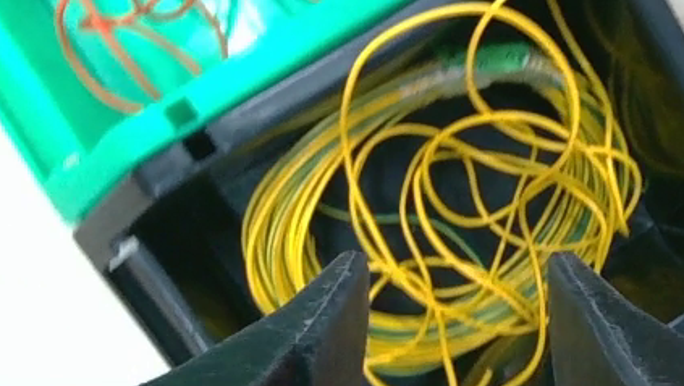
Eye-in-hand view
depth to the surface at x=105, y=92 ... 9 in
larger camera distance the surface at x=157, y=367 or the surface at x=296, y=354 ... the surface at x=157, y=367
the surface at x=278, y=99 camera depth ... 7 in
Euclidean distance the surface at x=278, y=99 to the surface at x=105, y=92 ... 3 in
lens-to-surface at x=232, y=381 distance ... 3 in
depth at the surface at x=112, y=286 ... 9 in
